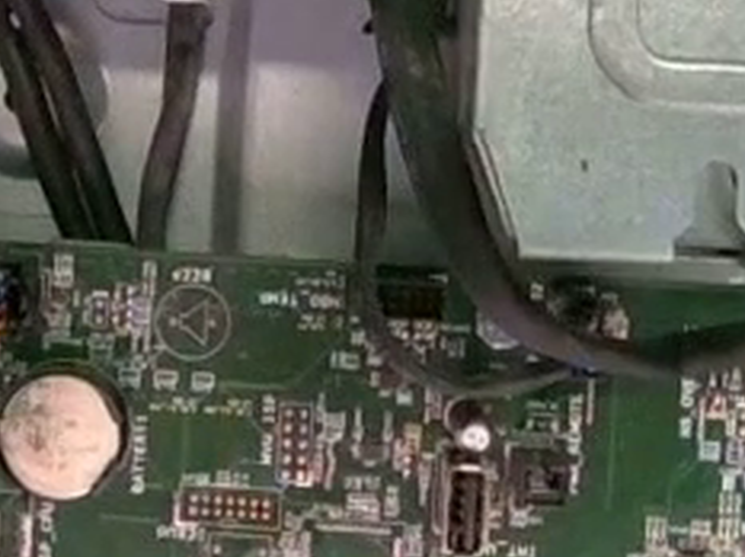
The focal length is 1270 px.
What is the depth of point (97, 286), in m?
0.212
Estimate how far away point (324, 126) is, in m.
0.223
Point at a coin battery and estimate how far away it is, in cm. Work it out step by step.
Location: (59, 433)
Edge pixels: (17, 390), (103, 476)
Size in pixels = sqrt((103 - 17)^2 + (476 - 390)^2) = 122 px
Real size: about 2.0 cm
Depth = focal length * real size / size in pixels = 1270 * 2.0 / 122 = 20.8 cm
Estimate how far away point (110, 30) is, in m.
0.230
